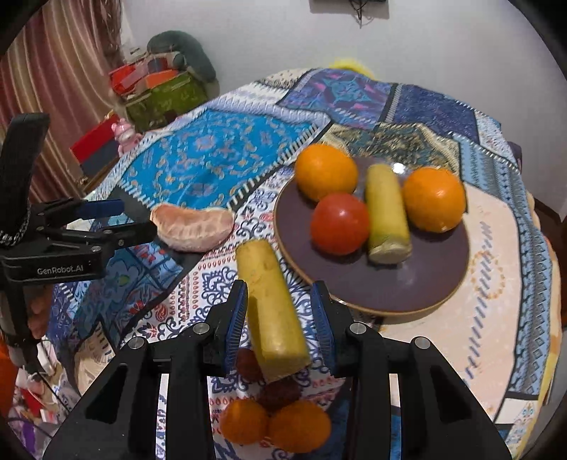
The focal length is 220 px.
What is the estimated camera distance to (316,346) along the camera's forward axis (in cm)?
14.2

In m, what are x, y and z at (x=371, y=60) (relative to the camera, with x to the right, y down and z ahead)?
(0.507, -0.933, 0.810)

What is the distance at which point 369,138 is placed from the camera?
30.1 cm

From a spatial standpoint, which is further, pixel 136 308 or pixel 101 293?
pixel 101 293

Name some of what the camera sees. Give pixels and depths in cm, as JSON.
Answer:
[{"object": "dark round plate", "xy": [407, 287], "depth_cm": 14.7}, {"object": "red tomato", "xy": [340, 223], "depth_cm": 15.1}]

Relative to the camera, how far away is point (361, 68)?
87.4 centimetres

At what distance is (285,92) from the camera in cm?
39.3

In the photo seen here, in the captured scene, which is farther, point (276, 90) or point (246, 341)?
point (276, 90)

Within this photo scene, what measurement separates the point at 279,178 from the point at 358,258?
0.132 m

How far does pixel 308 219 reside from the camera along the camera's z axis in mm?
203

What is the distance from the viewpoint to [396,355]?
0.198 ft

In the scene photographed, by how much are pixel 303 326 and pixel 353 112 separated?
0.388 m

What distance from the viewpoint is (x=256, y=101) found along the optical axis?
0.394 m

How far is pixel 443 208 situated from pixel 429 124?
264 millimetres

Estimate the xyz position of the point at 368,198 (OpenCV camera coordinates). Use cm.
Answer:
(8.5, -3.4, 18.9)

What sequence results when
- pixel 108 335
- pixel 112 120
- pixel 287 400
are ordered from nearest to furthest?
pixel 287 400
pixel 108 335
pixel 112 120

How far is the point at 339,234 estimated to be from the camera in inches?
5.99

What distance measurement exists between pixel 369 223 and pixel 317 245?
44 mm
